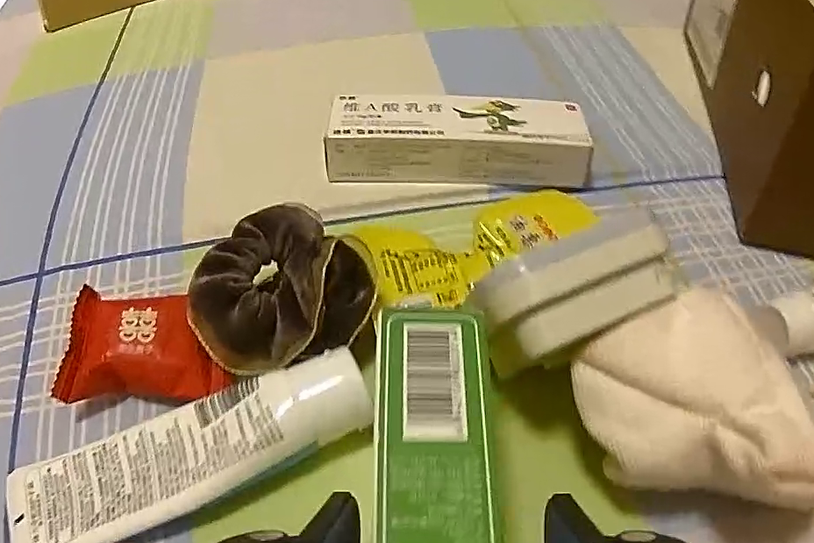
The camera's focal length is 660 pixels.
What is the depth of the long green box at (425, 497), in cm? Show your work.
Actual span ≈ 2.7 cm
Opposite edges: (376, 497), (496, 497)
Apparent span = 496 - 376 = 120 px
Distance from the camera = focal length × actual span / apparent span = 660 × 2.7 / 120 = 14.9 cm
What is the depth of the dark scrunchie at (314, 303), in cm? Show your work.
Actual span ≈ 6.1 cm
Opposite edges: (212, 357), (340, 240)
Apparent span = √((340 - 212)² + (357 - 240)²) = 173 px
Distance from the camera = focal length × actual span / apparent span = 660 × 6.1 / 173 = 23.3 cm
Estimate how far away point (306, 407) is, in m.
0.20
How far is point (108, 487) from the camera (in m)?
0.20
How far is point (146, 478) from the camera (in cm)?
19.7
